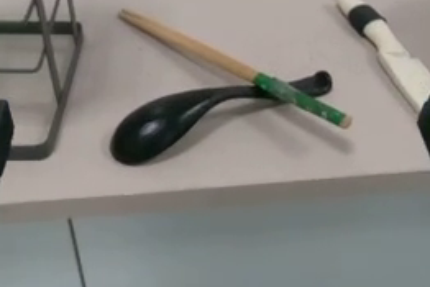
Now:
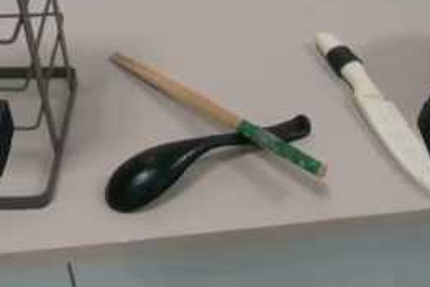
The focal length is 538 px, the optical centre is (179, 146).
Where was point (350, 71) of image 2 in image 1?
[373, 29]
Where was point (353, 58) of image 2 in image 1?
[377, 16]
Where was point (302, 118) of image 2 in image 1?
[324, 75]
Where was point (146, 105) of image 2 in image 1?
[156, 61]
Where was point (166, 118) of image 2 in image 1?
[176, 72]
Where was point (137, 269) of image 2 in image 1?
[143, 228]
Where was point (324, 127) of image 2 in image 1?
[346, 82]
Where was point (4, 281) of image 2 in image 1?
[3, 235]
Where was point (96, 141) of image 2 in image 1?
[101, 95]
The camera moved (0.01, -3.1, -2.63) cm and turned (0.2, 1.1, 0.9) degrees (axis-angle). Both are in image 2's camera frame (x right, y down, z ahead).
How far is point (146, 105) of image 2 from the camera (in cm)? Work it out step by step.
Match in image 1: (156, 61)
Lens distortion: small
With the camera's turn undone = (156, 61) rotated by (-0.2, -1.1, -0.9) degrees = (144, 63)
Disparity in y = 63 - 105 = -42 px
Pixels from centre = 63 - 146 = -83 px
Depth = (focal length * move down - pixels from centre * move ahead) / disparity = (538 * (-3.1) - (-83) * (-2.63)) / (-42) = (-1667.8 - 218.29) / (-42) = -1886.09 / (-42) = 44.9 cm
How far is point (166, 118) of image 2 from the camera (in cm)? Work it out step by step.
Match in image 1: (176, 72)
Lens distortion: small
With the camera's turn undone = (176, 72) rotated by (-0.2, -1.1, -0.9) degrees = (165, 74)
Disparity in y = 74 - 118 = -44 px
Pixels from centre = 74 - 146 = -72 px
Depth = (focal length * move down - pixels from centre * move ahead) / disparity = (538 * (-3.1) - (-72) * (-2.63)) / (-44) = (-1667.8 - 189.36) / (-44) = -1857.16 / (-44) = 42.2 cm
